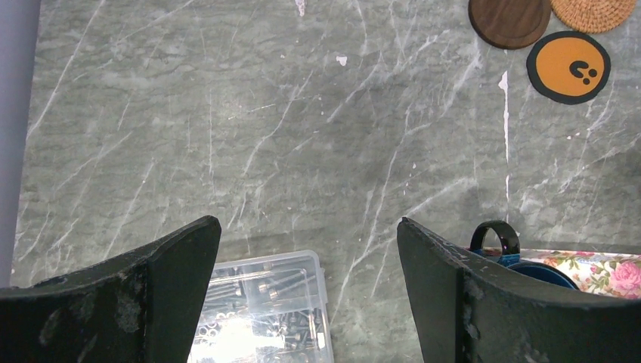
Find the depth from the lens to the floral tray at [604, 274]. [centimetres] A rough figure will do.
About 34 cm.

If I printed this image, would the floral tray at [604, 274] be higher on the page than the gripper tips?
No.

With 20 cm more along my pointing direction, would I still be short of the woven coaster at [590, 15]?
yes

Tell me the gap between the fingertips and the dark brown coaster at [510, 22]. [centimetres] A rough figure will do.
35 cm, roughly.

